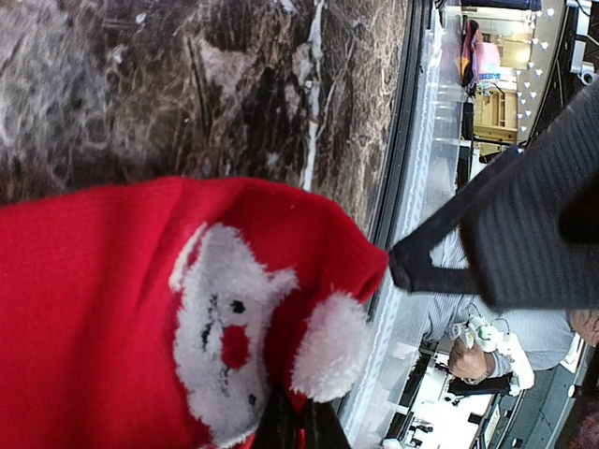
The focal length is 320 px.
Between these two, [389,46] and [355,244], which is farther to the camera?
[389,46]

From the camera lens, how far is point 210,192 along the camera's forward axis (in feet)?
0.205

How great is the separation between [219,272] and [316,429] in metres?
0.042

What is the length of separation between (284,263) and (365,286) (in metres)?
0.020

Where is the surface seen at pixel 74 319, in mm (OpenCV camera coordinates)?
(-37, 16, 44)

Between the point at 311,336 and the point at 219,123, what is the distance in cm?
5.3

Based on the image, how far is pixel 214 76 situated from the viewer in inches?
2.55

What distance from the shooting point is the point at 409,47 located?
19.8 centimetres

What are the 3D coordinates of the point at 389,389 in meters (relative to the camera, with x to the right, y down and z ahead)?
(0.131, 0.220, 0.380)

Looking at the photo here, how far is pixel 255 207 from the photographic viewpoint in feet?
0.234

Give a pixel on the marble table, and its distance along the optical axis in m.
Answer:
[187,84], 0.060 m

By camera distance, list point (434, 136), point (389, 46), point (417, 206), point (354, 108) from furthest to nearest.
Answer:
point (434, 136), point (417, 206), point (389, 46), point (354, 108)

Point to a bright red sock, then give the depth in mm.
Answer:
[103,309], 49 mm

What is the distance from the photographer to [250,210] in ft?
0.233

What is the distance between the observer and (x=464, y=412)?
2117mm

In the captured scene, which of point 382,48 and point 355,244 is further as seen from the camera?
point 382,48

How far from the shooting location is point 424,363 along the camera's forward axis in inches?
31.77

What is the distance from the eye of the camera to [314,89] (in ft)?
0.330
